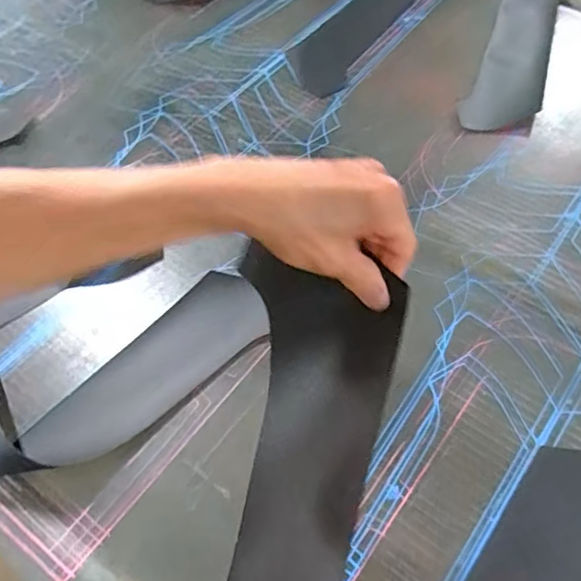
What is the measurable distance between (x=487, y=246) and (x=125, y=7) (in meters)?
0.70

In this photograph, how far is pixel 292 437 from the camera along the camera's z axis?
389 millimetres

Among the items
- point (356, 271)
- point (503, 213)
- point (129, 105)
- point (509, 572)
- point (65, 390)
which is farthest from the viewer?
point (129, 105)

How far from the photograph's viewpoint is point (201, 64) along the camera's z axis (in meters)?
0.84

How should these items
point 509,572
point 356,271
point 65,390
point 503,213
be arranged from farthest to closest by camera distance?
point 503,213
point 65,390
point 509,572
point 356,271

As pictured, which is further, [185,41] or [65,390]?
[185,41]

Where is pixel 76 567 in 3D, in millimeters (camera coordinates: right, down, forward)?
(-190, 247, 478)

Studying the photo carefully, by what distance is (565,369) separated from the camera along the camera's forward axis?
1.846ft

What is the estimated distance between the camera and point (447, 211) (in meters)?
0.68

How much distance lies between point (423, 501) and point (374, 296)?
0.803 feet

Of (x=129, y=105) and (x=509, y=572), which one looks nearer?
(x=509, y=572)

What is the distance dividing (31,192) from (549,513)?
498mm

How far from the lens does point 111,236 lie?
0.30 metres

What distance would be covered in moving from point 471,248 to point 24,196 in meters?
0.50

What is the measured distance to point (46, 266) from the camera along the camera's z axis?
0.31 metres

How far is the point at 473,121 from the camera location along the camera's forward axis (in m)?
0.74

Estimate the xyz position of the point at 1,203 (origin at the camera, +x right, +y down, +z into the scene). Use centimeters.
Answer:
(-14.8, -4.4, 28.9)

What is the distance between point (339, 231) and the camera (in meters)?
0.33

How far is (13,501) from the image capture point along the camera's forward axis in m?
0.51

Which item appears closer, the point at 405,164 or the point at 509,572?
the point at 509,572

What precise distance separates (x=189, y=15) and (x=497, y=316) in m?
0.67

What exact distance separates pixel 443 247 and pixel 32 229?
18.76 inches

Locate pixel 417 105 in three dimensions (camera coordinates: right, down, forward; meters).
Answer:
(0.171, -0.247, 0.747)
